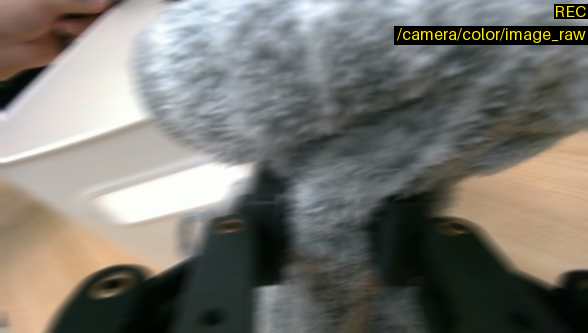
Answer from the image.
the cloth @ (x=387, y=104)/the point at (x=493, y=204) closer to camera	cloth @ (x=387, y=104)
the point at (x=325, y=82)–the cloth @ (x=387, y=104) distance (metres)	0.014
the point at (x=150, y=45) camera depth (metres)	0.065
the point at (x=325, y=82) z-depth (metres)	0.058
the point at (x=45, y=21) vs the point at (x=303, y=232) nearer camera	point at (x=303, y=232)
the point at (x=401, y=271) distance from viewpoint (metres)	0.078
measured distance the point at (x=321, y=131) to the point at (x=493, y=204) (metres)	0.194
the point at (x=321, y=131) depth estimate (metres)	0.065
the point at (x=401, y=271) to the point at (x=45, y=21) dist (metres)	0.374
